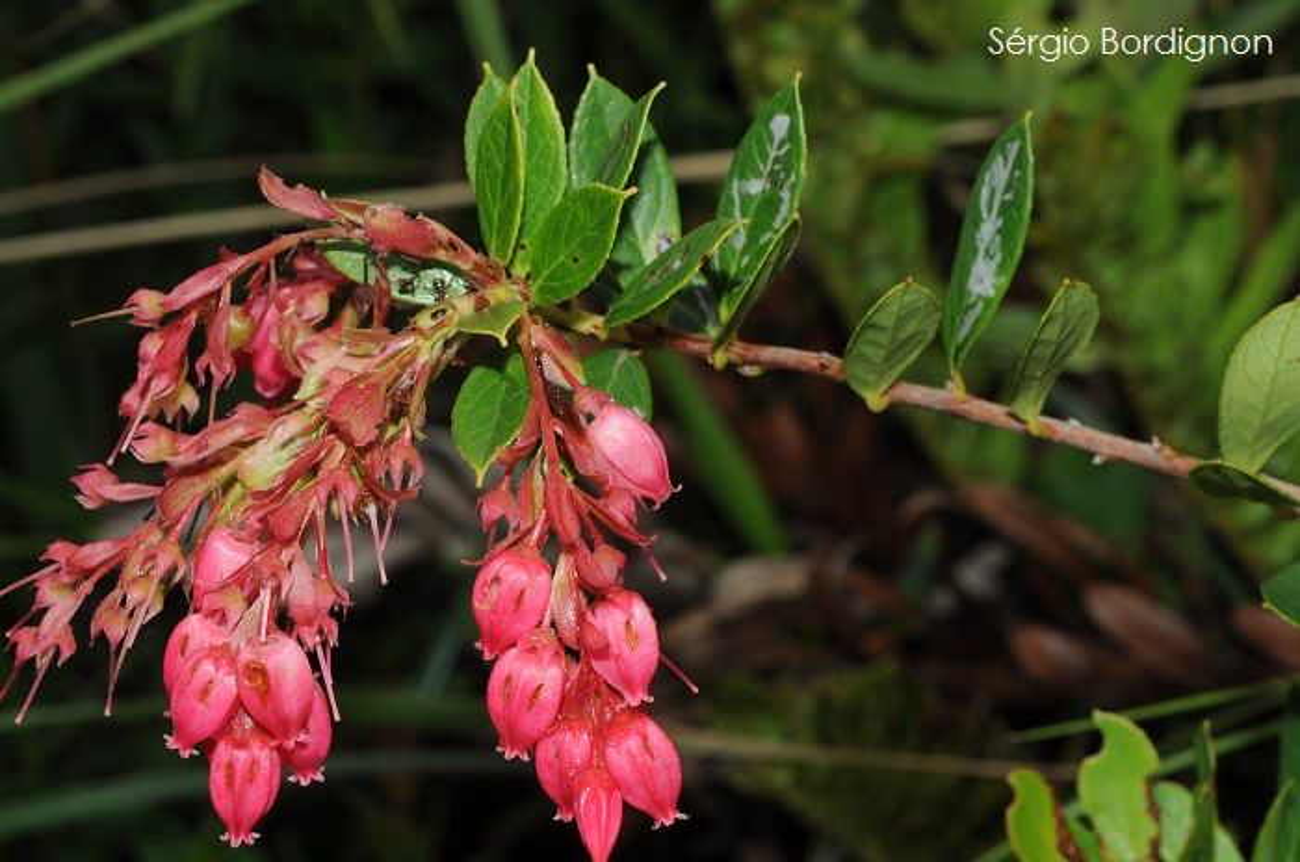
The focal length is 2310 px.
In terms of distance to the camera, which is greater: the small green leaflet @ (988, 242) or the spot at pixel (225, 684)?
The small green leaflet @ (988, 242).
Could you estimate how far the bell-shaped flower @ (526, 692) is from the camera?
171 millimetres.
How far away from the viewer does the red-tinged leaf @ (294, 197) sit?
173 millimetres.
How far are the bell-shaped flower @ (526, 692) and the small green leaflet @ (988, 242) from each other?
59 millimetres.
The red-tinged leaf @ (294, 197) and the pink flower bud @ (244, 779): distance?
44 millimetres.
